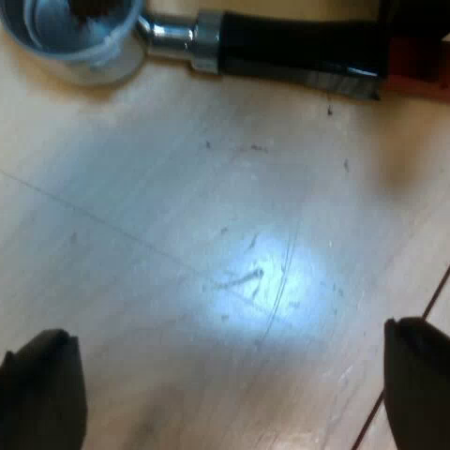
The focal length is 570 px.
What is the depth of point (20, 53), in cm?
26.3
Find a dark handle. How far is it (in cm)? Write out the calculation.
Location: (337, 56)
Opposite edges: (219, 50), (387, 61)
Apparent span = sqrt((387 - 219)^2 + (61 - 50)^2) = 168 px
Real span ≈ 7.1 cm
Distance from the camera = focal length * real span / apparent span = 570 * 7.1 / 168 = 24.1 cm
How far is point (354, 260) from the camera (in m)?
0.25
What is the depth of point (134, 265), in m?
0.25
